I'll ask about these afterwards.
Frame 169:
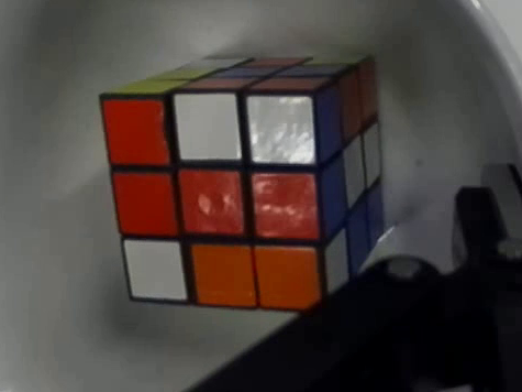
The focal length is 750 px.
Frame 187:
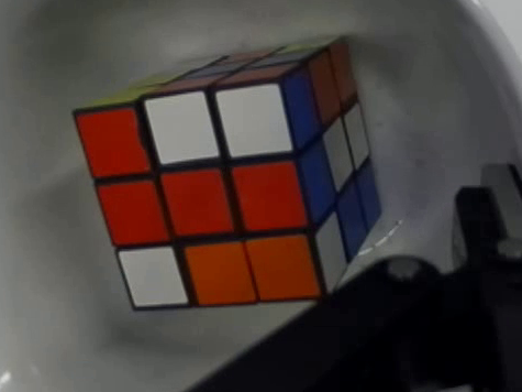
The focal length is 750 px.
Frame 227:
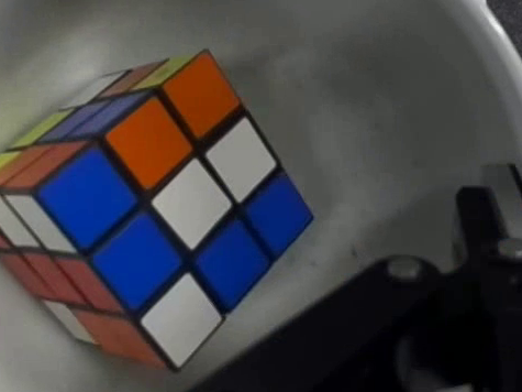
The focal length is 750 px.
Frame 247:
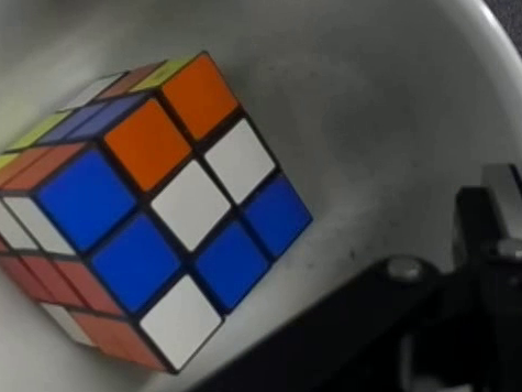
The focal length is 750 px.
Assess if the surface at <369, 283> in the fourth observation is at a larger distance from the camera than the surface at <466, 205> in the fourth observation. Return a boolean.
False
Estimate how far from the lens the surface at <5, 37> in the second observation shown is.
Maybe 7.6 inches.
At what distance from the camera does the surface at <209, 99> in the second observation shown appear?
Roughly 6.6 inches from the viewpoint.
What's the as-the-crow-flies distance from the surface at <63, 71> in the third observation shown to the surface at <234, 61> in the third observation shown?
Estimated: 1.8 inches.
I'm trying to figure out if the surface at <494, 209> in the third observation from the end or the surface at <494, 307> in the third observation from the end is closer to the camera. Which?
That would be the surface at <494, 307> in the third observation from the end.
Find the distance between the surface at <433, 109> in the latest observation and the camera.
I'd estimate 7.2 inches.
